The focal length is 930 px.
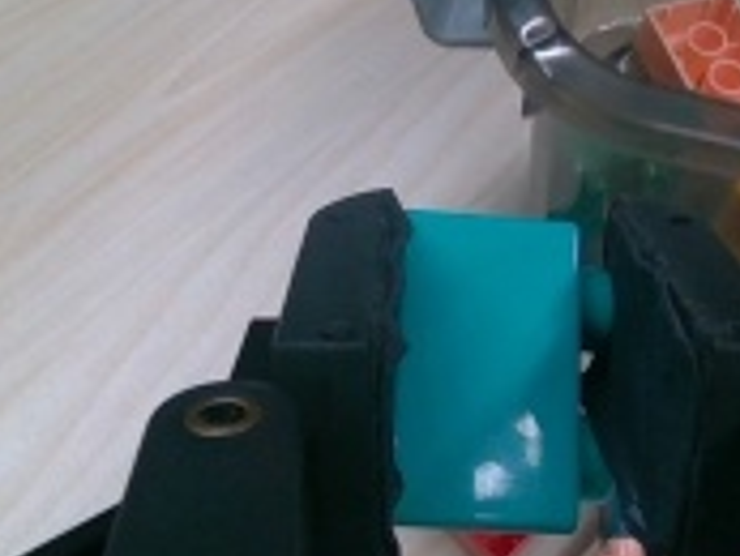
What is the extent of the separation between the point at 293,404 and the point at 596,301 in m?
0.04

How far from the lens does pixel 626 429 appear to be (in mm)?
93

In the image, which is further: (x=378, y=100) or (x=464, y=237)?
(x=378, y=100)

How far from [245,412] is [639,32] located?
27.0 cm

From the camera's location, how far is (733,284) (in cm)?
8.5

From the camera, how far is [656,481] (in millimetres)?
85

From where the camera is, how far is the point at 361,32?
13.21 inches

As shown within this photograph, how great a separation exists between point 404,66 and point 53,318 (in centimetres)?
14.5

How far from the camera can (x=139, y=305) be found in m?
0.29

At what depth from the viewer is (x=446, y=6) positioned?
206 millimetres

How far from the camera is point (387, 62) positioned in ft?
1.08

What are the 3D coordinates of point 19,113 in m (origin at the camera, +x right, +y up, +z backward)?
(-0.121, 0.057, -0.326)

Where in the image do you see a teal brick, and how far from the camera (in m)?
(489, 365), 0.099 m

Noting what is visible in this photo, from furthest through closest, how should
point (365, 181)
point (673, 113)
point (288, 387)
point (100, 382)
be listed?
1. point (365, 181)
2. point (100, 382)
3. point (673, 113)
4. point (288, 387)

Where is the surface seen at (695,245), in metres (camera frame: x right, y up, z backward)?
(0.033, 0.003, -0.093)

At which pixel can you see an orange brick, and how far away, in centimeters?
(716,53), 29.3 centimeters

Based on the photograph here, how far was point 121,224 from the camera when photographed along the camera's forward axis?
30.4 cm

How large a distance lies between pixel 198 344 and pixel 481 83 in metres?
0.13

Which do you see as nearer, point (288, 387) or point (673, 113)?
point (288, 387)
